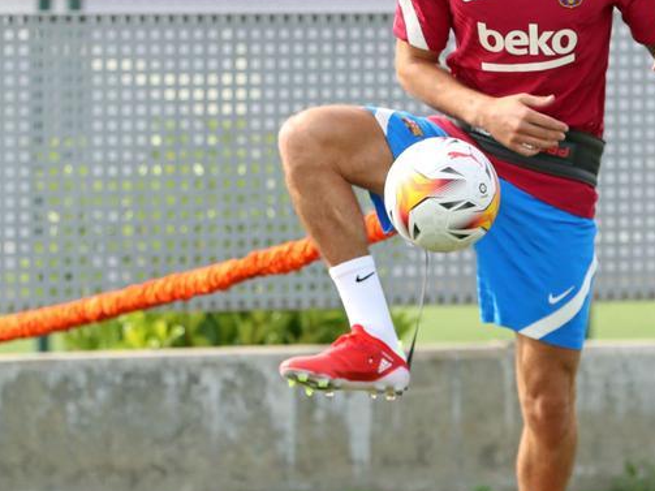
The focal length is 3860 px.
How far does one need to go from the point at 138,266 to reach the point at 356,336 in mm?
6673

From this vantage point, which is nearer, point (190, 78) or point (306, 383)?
point (306, 383)

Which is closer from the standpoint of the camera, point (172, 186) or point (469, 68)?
point (469, 68)

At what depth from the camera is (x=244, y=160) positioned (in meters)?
17.6

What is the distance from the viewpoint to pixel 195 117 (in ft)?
57.6

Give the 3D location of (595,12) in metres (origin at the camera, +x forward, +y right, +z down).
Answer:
(11.48, 0.80, -0.70)

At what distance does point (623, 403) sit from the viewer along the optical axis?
17.2 metres

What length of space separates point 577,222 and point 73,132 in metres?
6.00

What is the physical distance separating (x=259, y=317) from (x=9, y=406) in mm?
1992

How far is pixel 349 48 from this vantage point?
17650 millimetres

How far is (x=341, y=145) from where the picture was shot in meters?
11.2

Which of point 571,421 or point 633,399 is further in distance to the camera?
point 633,399

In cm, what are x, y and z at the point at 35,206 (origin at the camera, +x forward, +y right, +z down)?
(1746, -131, -18)

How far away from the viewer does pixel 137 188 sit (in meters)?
17.5

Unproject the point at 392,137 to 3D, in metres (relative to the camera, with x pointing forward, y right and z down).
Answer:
(11.22, 0.19, -0.31)

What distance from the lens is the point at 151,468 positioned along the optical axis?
55.0 ft

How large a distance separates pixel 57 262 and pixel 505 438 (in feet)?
7.11

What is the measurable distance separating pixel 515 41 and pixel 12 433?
566 cm

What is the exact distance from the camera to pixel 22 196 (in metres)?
17.5

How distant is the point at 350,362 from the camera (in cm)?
1061

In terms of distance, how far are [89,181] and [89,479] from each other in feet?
5.05
